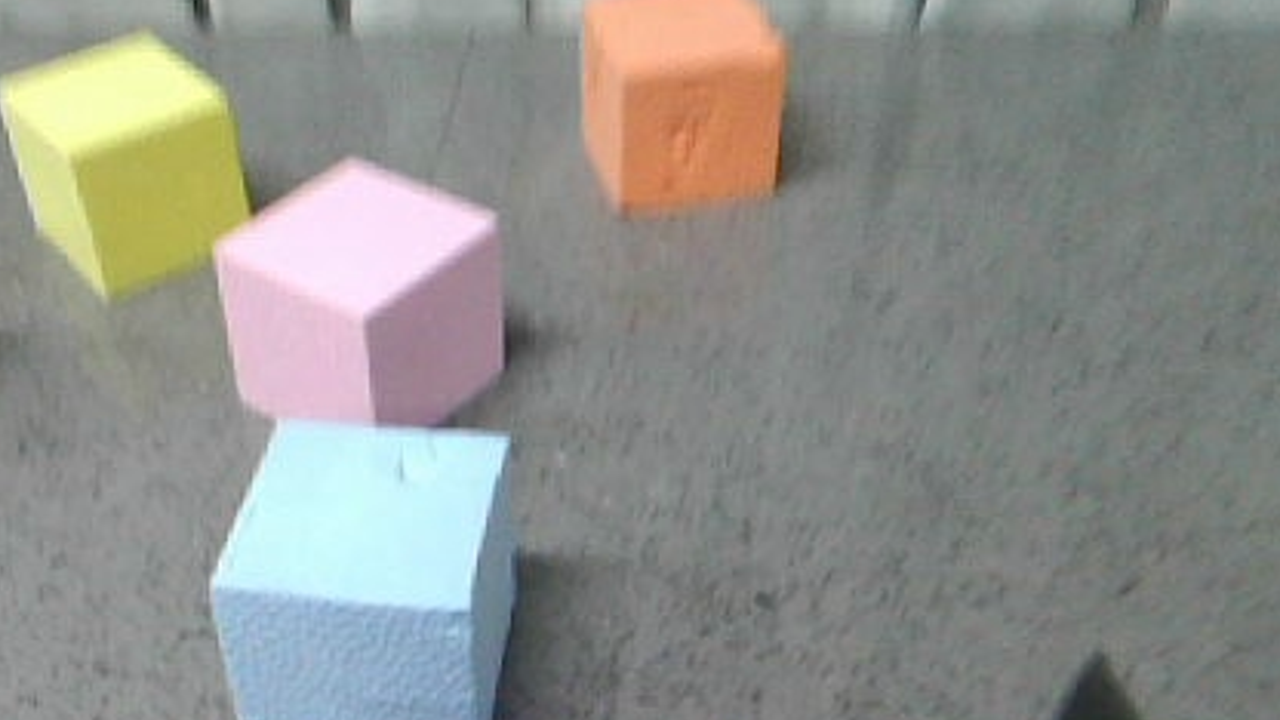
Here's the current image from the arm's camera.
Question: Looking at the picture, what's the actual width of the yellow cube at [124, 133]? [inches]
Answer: About 3.1 in.

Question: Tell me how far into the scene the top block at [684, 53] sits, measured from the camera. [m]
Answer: About 0.521 m.

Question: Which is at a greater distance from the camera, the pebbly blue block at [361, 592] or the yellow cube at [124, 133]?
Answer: Probably the yellow cube.

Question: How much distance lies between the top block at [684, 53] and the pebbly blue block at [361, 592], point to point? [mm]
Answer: About 271 mm apart.

